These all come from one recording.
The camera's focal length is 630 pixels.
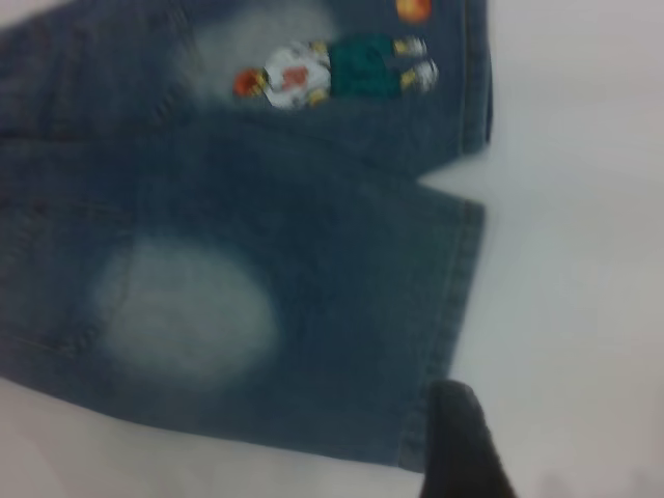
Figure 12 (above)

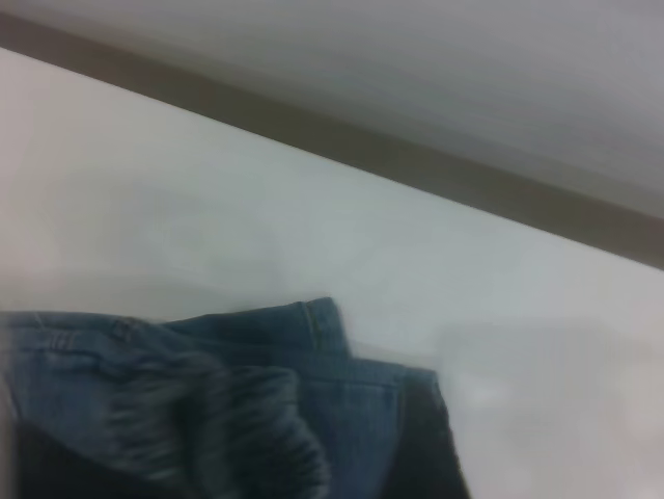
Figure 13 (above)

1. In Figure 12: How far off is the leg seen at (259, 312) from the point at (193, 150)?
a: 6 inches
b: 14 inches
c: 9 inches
a: 6 inches
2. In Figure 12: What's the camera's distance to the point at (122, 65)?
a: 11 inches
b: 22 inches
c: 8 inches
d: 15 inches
b: 22 inches
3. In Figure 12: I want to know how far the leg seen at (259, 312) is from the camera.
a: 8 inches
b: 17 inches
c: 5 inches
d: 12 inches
b: 17 inches
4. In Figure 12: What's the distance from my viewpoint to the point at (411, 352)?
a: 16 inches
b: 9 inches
a: 16 inches
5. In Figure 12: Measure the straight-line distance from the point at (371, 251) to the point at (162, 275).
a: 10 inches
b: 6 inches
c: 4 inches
b: 6 inches
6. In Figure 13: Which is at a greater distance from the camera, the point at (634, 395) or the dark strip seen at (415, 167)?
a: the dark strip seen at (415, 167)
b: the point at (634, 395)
a: the dark strip seen at (415, 167)
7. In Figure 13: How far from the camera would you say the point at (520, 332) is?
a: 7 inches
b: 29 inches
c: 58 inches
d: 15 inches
d: 15 inches
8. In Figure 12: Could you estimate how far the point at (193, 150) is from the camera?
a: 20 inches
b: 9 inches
a: 20 inches
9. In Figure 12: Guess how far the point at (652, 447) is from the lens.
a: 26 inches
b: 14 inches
b: 14 inches
